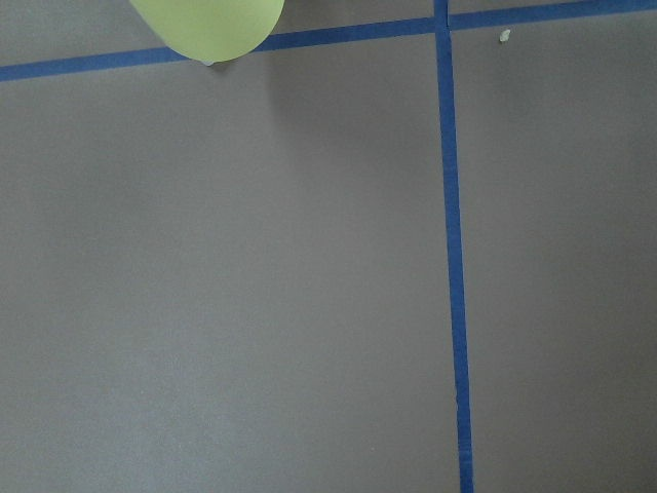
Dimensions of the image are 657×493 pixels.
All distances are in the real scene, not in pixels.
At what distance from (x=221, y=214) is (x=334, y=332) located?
11.6 centimetres

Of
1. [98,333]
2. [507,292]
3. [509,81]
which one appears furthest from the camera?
[98,333]

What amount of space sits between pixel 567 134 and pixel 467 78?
7.5cm

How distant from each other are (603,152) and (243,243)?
24.9 cm

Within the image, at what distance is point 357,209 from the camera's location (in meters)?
0.329

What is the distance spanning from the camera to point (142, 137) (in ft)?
1.082

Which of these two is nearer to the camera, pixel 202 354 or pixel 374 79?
pixel 374 79

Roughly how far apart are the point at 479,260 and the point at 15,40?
35.2cm

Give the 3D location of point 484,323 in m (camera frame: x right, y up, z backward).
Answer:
(0.109, -0.052, -0.335)

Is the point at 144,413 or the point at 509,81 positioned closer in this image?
the point at 509,81

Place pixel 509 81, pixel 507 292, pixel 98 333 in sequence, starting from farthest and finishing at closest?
pixel 98 333, pixel 507 292, pixel 509 81

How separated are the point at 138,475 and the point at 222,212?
0.216 m

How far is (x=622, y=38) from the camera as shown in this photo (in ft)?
0.994

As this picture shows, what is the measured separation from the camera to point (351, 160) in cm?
32.4

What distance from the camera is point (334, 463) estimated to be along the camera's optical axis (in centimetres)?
35.8

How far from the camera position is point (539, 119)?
0.313m

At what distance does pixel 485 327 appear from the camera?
33.6 cm

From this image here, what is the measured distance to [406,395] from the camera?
1.137 feet

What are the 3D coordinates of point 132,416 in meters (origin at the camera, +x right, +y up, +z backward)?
(-0.149, -0.127, -0.361)

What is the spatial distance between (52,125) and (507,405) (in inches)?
14.85

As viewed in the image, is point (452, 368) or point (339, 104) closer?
point (339, 104)

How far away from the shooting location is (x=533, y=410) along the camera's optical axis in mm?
343

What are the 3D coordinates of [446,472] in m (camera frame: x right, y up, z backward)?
(0.087, -0.166, -0.354)
